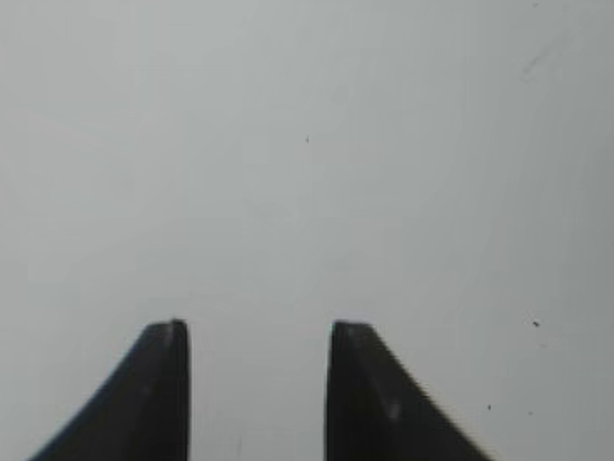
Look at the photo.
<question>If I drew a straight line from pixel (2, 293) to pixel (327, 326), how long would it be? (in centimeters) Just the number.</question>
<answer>14.4</answer>
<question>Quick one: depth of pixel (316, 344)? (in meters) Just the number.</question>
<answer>0.356</answer>
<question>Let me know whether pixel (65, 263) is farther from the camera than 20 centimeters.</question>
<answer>Yes</answer>
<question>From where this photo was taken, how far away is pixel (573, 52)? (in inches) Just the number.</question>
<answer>19.6</answer>
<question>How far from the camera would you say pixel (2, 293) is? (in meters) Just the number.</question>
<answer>0.356</answer>
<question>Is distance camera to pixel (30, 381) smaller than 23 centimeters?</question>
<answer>No</answer>
